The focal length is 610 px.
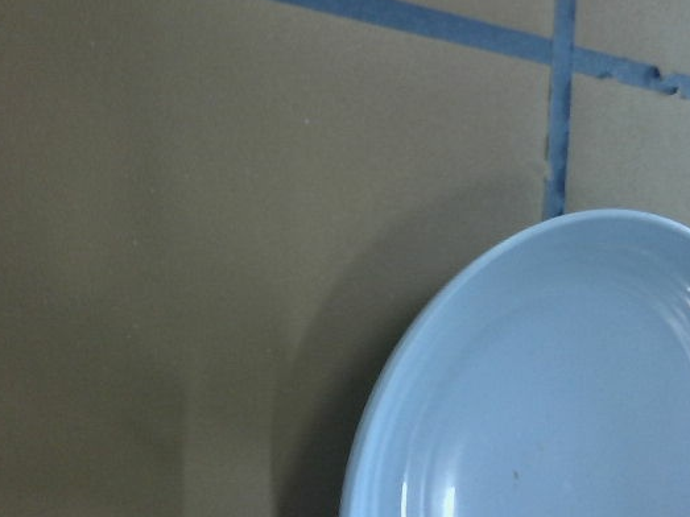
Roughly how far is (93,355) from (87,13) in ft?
0.324

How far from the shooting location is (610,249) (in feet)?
0.745

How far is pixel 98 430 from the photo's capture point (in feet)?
0.585

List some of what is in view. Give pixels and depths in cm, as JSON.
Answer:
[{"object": "plate", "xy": [575, 405], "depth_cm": 23.5}]

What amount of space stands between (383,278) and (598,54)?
0.437 feet

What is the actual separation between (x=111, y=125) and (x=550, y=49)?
6.52 inches

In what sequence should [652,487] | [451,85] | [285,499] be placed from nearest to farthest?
[285,499]
[451,85]
[652,487]

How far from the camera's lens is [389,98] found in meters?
0.215

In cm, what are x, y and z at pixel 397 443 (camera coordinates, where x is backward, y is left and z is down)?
(-20.1, -1.7, 6.1)

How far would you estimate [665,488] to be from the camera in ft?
0.823

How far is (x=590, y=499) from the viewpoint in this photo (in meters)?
0.236

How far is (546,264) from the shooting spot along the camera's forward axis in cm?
21.9

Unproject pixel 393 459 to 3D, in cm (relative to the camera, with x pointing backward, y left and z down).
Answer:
(-20.0, -1.6, 6.6)

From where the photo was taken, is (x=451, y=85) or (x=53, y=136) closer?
(x=53, y=136)

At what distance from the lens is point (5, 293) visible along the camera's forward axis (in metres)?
0.172

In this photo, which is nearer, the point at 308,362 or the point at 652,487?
the point at 308,362

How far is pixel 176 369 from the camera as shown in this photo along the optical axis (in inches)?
7.34

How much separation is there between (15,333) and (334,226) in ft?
0.326
